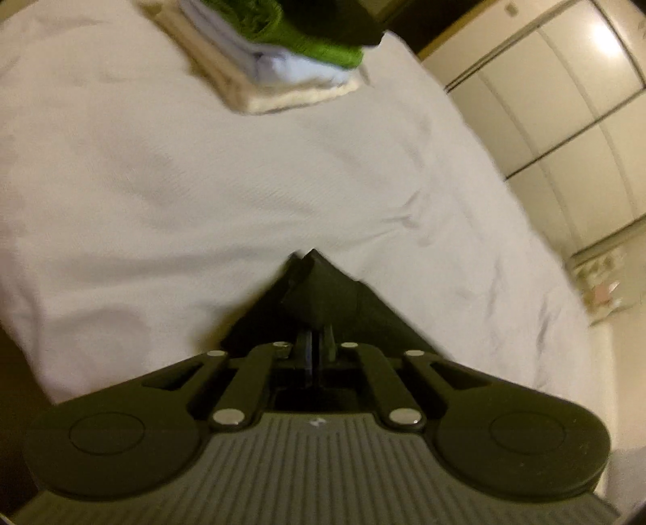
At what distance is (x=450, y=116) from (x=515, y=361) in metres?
0.793

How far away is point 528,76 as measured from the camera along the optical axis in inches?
53.05

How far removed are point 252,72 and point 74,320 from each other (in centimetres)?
26.4

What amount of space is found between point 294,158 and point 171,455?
305mm

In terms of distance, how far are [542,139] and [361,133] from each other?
1919 mm

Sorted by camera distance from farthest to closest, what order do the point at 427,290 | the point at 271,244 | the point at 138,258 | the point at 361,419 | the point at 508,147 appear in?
1. the point at 508,147
2. the point at 427,290
3. the point at 271,244
4. the point at 138,258
5. the point at 361,419

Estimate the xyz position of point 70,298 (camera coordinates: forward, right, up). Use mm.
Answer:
(131, -144, -20)

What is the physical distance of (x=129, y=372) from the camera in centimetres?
14.4

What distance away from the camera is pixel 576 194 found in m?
1.553

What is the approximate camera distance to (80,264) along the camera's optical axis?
0.140m

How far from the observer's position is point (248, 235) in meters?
0.233

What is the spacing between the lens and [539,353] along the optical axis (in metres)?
0.667

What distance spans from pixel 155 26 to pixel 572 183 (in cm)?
238.3

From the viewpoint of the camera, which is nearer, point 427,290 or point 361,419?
point 361,419

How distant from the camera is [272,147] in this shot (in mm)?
294

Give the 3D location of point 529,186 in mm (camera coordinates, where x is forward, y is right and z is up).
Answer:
(1743, 1495, 541)

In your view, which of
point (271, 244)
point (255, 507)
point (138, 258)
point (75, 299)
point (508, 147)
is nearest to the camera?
point (255, 507)

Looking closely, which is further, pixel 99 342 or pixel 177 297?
pixel 177 297

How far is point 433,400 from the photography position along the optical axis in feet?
0.237

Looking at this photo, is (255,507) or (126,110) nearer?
(255,507)

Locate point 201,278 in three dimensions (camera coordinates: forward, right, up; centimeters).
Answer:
(19.3, -7.9, -1.1)

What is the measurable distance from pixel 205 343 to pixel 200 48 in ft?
0.844

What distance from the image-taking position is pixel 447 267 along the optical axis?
478 mm
